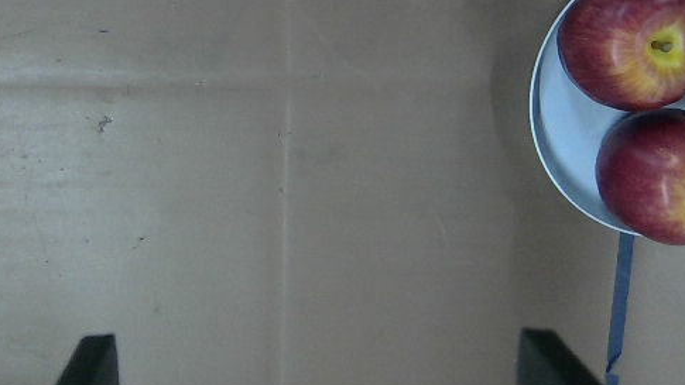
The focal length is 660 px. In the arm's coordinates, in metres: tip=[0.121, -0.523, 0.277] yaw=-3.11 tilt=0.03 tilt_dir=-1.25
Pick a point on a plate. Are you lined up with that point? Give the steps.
Plate: at (568, 124)
Spot straight below the gripper: (289, 165)
Gap right in the image ≈ 0.179 m
Gap up in the image ≈ 0.024 m
Image right, in the arm's axes = (cos(yaw), sin(yaw)) = (cos(-3.11), sin(-3.11)) = (-1.000, -0.032)
Image up, in the arm's axes = (-sin(yaw), cos(yaw)) = (0.032, -1.000)
Move = gap right × image right + gap up × image up = 0.179 × (-1.000, -0.032) + 0.024 × (0.032, -1.000) = (-0.178, -0.030) m
New position = tip + move = (0.121, -0.523) + (-0.178, -0.030) = (-0.057, -0.553) m
Length of the move = √((-0.178)² + (-0.030)²) = 0.181 m
Lined up (within 0.02 m)? 0.181 ≥ 0.02, so no
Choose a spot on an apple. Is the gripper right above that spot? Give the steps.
Apple: at (637, 34)
Spot straight below the gripper: (289, 165)
Gap right in the image ≈ 0.188 m
Gap up in the image ≈ 0.080 m
Image right, in the arm's axes = (cos(yaw), sin(yaw)) = (cos(-3.11), sin(-3.11)) = (-1.000, -0.032)
Image up, in the arm's axes = (-sin(yaw), cos(yaw)) = (0.032, -1.000)
Move = gap right × image right + gap up × image up = 0.188 × (-1.000, -0.032) + 0.080 × (0.032, -1.000) = (-0.185, -0.086) m
New position = tip + move = (0.121, -0.523) + (-0.185, -0.086) = (-0.064, -0.609) m
Length of the move = √((-0.185)² + (-0.086)²) = 0.204 m
Lined up (within 0.02 m)? 0.204 ≥ 0.02, so no
